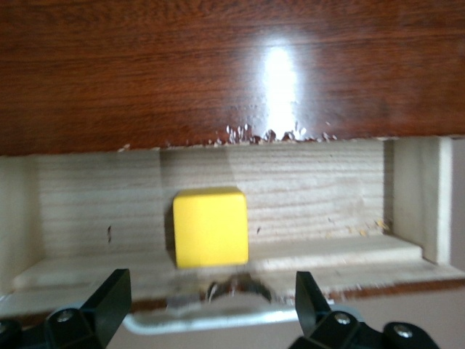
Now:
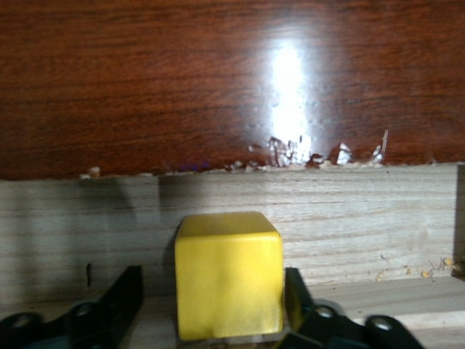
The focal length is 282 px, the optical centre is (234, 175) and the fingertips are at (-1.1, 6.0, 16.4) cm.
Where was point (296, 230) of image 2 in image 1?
[263, 200]
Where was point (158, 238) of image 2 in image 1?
[160, 206]
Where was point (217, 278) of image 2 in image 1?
[203, 224]
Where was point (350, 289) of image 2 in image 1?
[304, 243]
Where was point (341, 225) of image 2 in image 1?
[297, 195]
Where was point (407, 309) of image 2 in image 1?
[341, 252]
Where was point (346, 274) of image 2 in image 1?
[303, 233]
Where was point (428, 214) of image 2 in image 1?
[363, 187]
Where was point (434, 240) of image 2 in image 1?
[368, 207]
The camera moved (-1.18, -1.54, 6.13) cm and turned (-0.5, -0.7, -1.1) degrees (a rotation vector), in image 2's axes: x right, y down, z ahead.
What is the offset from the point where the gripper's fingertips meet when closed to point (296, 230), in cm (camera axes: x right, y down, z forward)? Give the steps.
In image 1: (263, 200)
Lens distortion: small
Without the rotation = (263, 200) rotated by (0.5, 0.7, 1.1) degrees = (266, 198)
Shift in y = 198 − 230 = -32 px
Pixels from centre = 198 − 175 = 23 px
Depth = (focal length × move down − pixels from centre × move ahead) ÷ shift = (282 × (-1.54) − 23 × 6.13) ÷ (-32) = (-434.28 − 140.99) ÷ (-32) = -575.27 ÷ (-32) = 18.0 cm
Right of the camera = (x − centre x) × depth ÷ focal length = (296 − 234) × 18.0 ÷ 282 = 4.0 cm
Down from the camera = (y − centre y) × depth ÷ focal length = (230 − 175) × 18.0 ÷ 282 = 3.5 cm
From the fingertips = (right, down, depth) − fingertips = (4.0, 3.5, 18.0) − (-1.1, 6.0, 16.4) = (5.1, -2.5, 1.6) cm
Is that point where the fingertips would close? no
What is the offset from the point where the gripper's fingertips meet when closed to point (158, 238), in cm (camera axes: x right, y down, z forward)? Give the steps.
In image 1: (160, 206)
Lens distortion: small
Without the rotation = (160, 206) rotated by (0.5, 0.7, 1.1) degrees = (163, 202)
Shift in y = 202 − 238 = -36 px
Pixels from centre = 202 − 175 = 27 px
Depth = (focal length × move down − pixels from centre × move ahead) ÷ shift = (282 × (-1.54) − 27 × 6.13) ÷ (-36) = (-434.28 − 165.51) ÷ (-36) = -599.79 ÷ (-36) = 16.7 cm
Right of the camera = (x − centre x) × depth ÷ focal length = (158 − 234) × 16.7 ÷ 282 = -4.5 cm
Down from the camera = (y − centre y) × depth ÷ focal length = (238 − 175) × 16.7 ÷ 282 = 3.7 cm
From the fingertips = (right, down, depth) − fingertips = (-4.5, 3.7, 16.7) − (-1.1, 6.0, 16.4) = (-3.4, -2.3, 0.3) cm
Is that point where the fingertips would close? no
